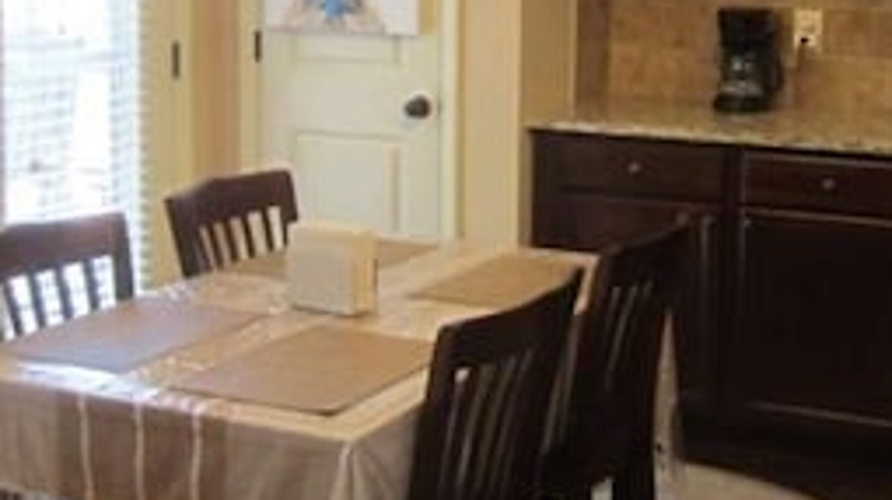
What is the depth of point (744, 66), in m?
4.656
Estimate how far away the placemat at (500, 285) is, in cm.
308.6
